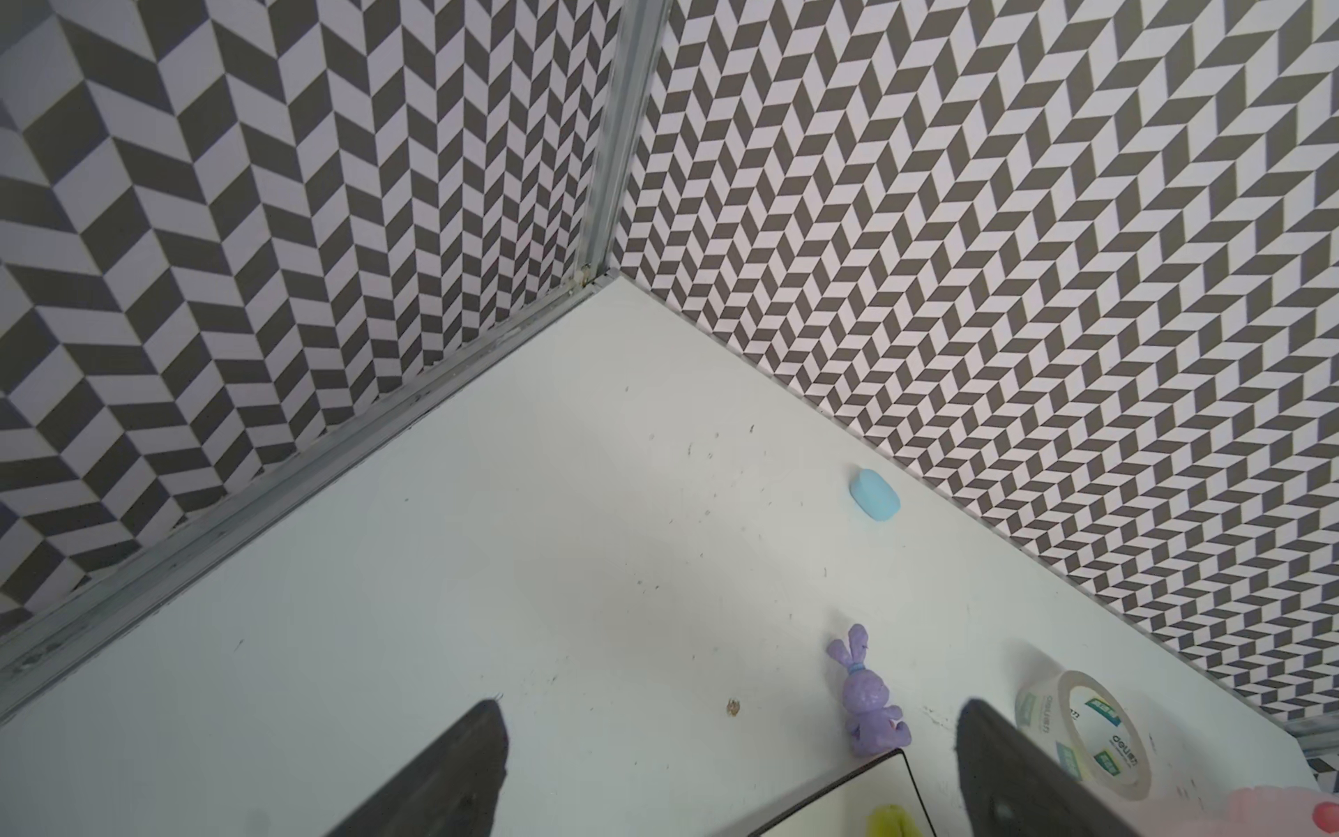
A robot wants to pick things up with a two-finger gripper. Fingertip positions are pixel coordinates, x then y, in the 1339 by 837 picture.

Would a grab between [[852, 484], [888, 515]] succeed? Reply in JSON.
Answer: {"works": false, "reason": "too_narrow"}

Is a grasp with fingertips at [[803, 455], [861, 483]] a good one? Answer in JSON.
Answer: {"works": false, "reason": "finger_hits_object"}

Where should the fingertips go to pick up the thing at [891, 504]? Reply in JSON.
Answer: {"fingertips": [[845, 469], [895, 532]]}

